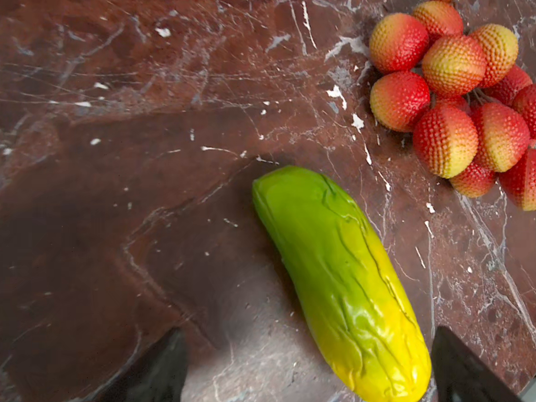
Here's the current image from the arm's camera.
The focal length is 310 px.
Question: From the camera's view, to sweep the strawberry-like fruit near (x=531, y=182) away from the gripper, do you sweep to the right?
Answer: yes

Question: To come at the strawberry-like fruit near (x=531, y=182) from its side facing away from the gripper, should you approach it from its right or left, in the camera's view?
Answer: right

